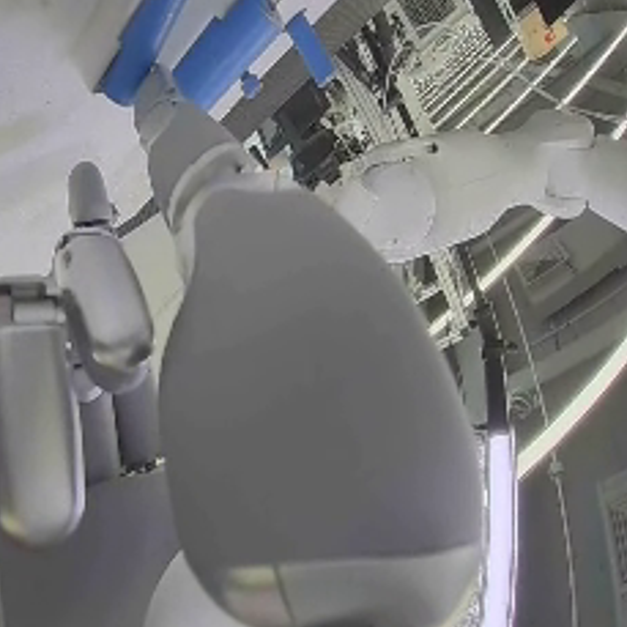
<question>how far away is the surface at x=135, y=67 from the camera in this shot
I need it in centimetres.</question>
<answer>9.1</answer>
<question>Please tell me the depth of the surface at x=56, y=198 as seen from the camera. I need it in centimetres.</question>
<answer>16.3</answer>
<question>If you stretched a string from the surface at x=379, y=198 straight to the surface at x=299, y=36, how long would it be? I need it in centimetres.</question>
<answer>18.8</answer>
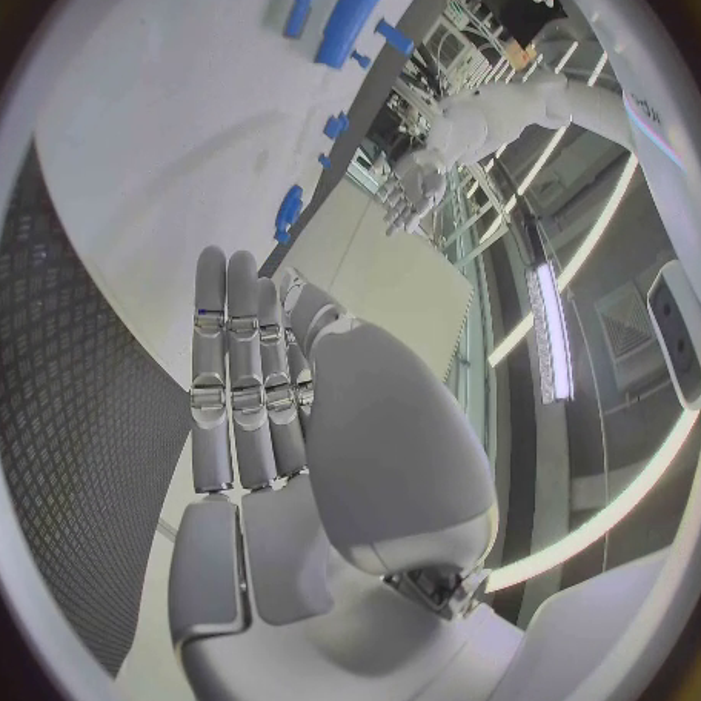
<question>how far away is the surface at x=188, y=252 from the camera in this shot
I need it in centimetres.</question>
<answer>10.8</answer>
<question>Please tell me the depth of the surface at x=297, y=165 as seen from the camera. I need it in centimetres.</question>
<answer>21.8</answer>
<question>If you stretched a string from the surface at x=411, y=274 straight to the surface at x=297, y=165, how long would it be? I need it in centimetres.</question>
<answer>114.3</answer>
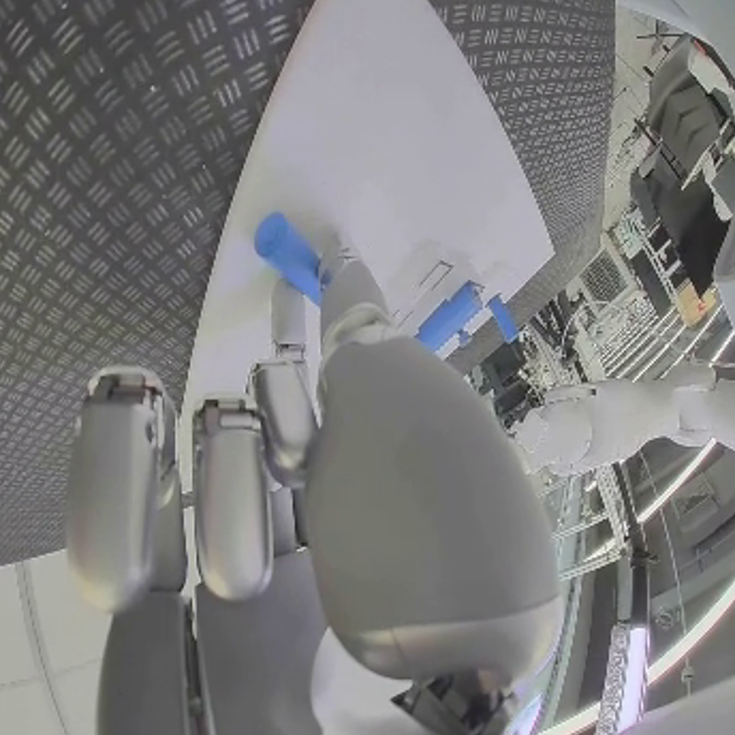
<question>how far away is the surface at x=251, y=154 from the camera in this shot
I need it in centimetres.</question>
<answer>7.3</answer>
<question>Please tell me the depth of the surface at x=505, y=372 as seen from the camera. I need it in centimetres.</question>
<answer>163.3</answer>
<question>If you stretched a string from the surface at x=184, y=377 straight to the surface at x=520, y=110, how long would it be? I need it in centimetres.</question>
<answer>21.0</answer>
